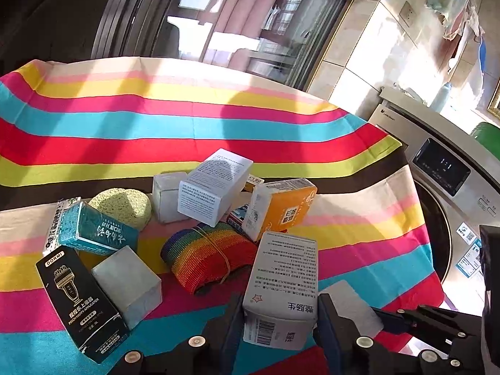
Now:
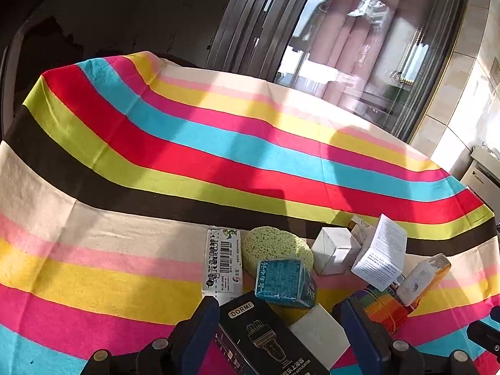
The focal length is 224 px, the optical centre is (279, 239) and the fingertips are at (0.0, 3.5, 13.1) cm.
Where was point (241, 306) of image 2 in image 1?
[55, 255]
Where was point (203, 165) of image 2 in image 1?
[75, 149]
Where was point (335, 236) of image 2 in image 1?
[164, 180]
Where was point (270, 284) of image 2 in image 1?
[63, 229]
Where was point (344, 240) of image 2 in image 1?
[174, 181]
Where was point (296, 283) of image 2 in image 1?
[76, 222]
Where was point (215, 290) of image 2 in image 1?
[50, 250]
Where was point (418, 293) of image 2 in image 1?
[260, 222]
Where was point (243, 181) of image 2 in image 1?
[110, 154]
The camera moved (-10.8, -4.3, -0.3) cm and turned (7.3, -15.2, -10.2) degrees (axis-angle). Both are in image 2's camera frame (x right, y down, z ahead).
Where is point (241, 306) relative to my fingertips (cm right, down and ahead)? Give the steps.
Match in image 1: (55, 255)
Lens distortion: too large to triangulate
Depth ≈ 14.3 cm
Right of the camera = (x - centre x) · depth / focal length = (241 - 279) · 14.3 / 224 = -2.4 cm
Down from the camera = (y - centre y) · depth / focal length = (306 - 239) · 14.3 / 224 = 4.3 cm
From the fingertips = (right, down, depth) - fingertips = (-2.4, 4.3, 14.3) - (0.0, 3.5, 13.1) = (-2.4, 0.8, 1.2) cm
If I closed now, would that point be between the fingertips? maybe
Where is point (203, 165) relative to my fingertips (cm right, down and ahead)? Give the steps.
Match in image 1: (75, 149)
Lens distortion: too large to triangulate
Depth ≈ 31.2 cm
Right of the camera ≈ -11.4 cm
Down from the camera ≈ -11.2 cm
From the fingertips = (right, down, depth) - fingertips = (-11.4, -11.2, 31.2) - (0.0, 3.5, 13.1) = (-11.4, -14.7, 18.1) cm
If I closed now, would that point be between the fingertips? no
